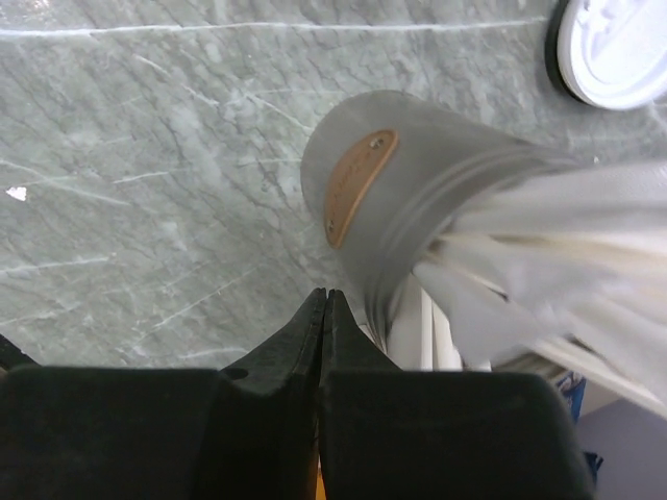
What's the straight-line gap from fingertip to the white lid at (612, 41) (cm)?
~24.7cm
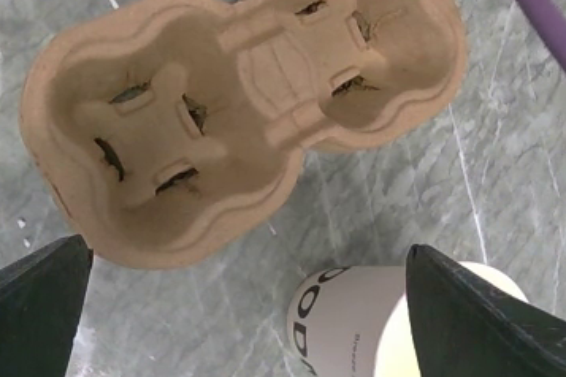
What's the straight-line gap from fingertip to the cup at (351, 330) (cm)?
~13.7cm
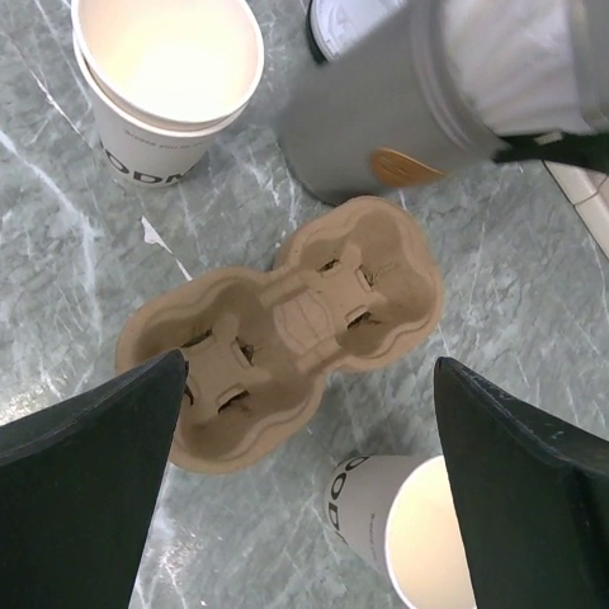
What's the straight-line gap from fingertip to the paper cup at (178, 62) (cm)?
~17.3cm
